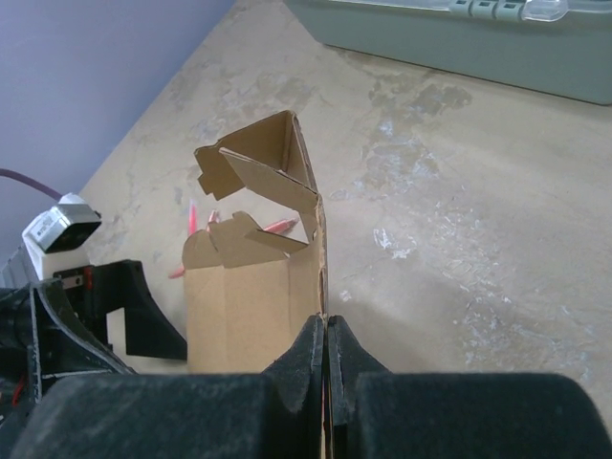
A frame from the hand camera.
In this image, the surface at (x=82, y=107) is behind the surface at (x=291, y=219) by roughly 12.2 in.
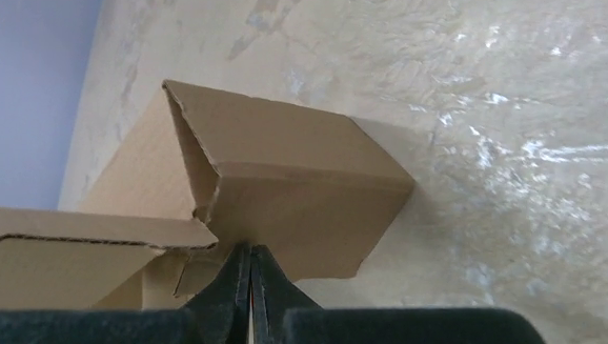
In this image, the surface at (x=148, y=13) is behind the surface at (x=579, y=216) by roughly 14.1 in.
